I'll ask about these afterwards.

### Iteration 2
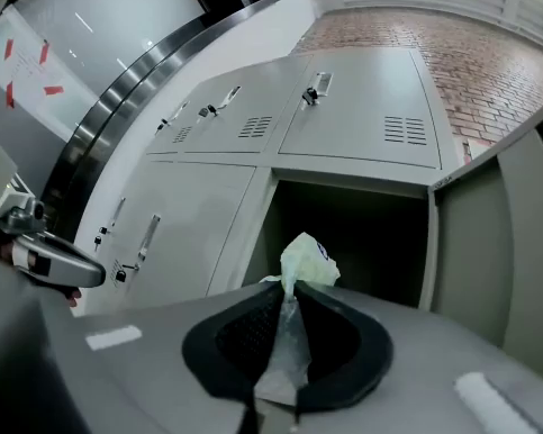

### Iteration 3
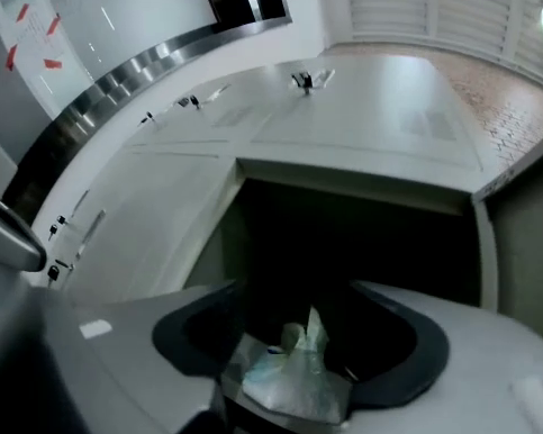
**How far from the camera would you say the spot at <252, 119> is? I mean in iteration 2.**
approximately 0.351 meters

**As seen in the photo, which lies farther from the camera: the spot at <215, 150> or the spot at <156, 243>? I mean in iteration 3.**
the spot at <215, 150>

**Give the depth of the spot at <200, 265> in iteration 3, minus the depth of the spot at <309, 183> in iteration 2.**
-0.085 meters

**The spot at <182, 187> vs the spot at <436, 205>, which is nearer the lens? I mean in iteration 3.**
the spot at <436, 205>

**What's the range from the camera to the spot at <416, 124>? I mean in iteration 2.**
approximately 0.191 meters

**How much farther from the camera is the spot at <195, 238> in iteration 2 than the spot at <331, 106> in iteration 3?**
0.104 meters

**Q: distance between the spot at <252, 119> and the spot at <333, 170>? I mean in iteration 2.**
approximately 0.237 meters

